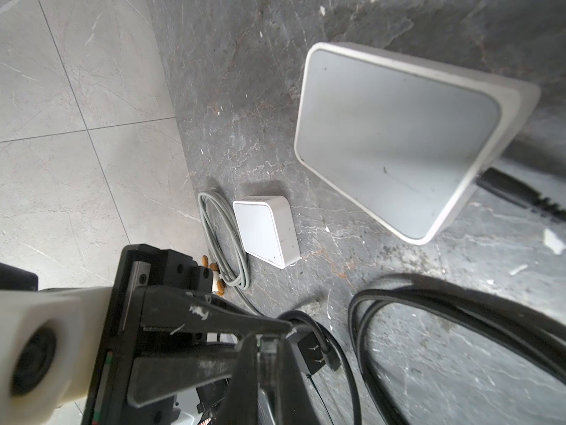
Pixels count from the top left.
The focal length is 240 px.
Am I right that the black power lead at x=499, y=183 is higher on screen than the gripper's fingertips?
Yes.
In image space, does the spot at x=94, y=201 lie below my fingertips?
No.
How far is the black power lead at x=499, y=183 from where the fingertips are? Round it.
About 11 cm straight-line.
